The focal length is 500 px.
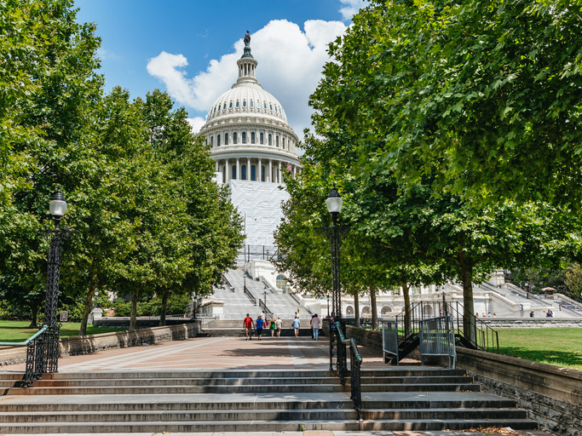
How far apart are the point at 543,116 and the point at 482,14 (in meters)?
1.85

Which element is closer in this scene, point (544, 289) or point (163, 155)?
point (163, 155)

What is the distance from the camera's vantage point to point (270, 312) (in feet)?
160

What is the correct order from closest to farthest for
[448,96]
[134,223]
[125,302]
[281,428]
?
[448,96]
[281,428]
[134,223]
[125,302]

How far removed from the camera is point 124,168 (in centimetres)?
2072

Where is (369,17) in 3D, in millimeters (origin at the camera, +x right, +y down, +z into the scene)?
(2626, -6730, 16846)

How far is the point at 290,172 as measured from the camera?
26.9 meters

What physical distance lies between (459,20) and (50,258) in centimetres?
1076

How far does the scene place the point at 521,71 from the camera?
763cm

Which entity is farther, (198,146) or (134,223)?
(198,146)

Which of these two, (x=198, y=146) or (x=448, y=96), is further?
(x=198, y=146)

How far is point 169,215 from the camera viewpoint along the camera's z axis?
28813 millimetres

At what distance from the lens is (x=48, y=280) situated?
40.8 feet

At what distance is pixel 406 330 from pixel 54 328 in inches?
478

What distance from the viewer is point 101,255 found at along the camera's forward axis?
64.1ft

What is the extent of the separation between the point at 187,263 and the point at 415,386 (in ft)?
62.9

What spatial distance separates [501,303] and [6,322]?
49656 millimetres

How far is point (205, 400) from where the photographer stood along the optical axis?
10103 millimetres

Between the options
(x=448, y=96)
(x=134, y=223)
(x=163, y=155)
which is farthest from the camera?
(x=163, y=155)

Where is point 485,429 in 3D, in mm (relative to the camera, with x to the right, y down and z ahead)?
(3537, 3858, 9201)

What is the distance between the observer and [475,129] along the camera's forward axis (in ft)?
25.4

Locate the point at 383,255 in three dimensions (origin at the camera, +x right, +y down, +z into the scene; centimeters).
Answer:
(297, 121, 1607)

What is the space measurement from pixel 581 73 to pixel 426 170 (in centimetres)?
291
